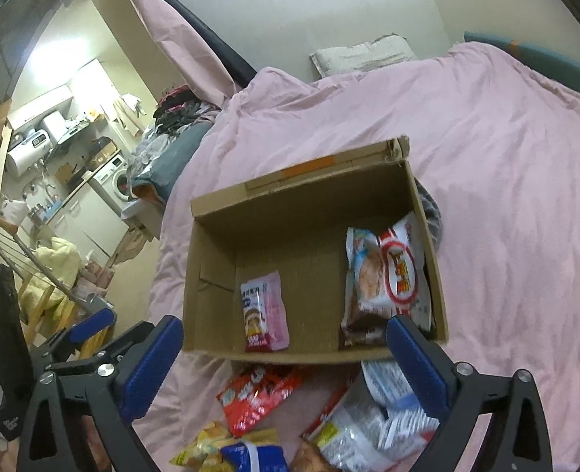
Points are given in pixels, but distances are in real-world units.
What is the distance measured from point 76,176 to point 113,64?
4.954 feet

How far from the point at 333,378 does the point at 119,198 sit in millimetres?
2919

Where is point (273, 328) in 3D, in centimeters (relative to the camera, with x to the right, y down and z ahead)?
(-2.2, 12.2, 31.3)

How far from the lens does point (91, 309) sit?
117.1cm

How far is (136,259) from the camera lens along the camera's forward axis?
1.881 m

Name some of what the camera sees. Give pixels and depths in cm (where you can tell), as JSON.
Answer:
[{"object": "blue packet", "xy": [254, 470]}, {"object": "white-grey bag", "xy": [375, 418], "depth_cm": 16.5}, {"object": "red-and-white snack bag", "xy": [388, 277], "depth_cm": 23.4}, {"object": "red packet", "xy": [260, 394], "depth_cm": 21.0}, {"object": "pink-and-white rice-cracker packet", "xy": [264, 311], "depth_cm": 32.6}, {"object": "open cardboard box", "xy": [210, 268], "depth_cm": 33.7}]

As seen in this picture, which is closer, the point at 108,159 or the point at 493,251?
the point at 493,251

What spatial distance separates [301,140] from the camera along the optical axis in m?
0.729

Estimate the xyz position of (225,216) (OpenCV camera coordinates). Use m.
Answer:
(-0.086, -0.027, 0.325)

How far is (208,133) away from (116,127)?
2.609m

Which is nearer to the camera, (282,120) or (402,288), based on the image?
(402,288)

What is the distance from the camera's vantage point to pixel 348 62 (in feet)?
3.792

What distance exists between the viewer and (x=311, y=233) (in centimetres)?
35.8

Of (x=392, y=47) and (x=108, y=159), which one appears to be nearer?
(x=392, y=47)

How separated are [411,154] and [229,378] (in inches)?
20.59

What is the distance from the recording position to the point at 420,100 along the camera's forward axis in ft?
1.956

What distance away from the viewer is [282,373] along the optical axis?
0.229m

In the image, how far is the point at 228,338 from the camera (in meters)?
0.331
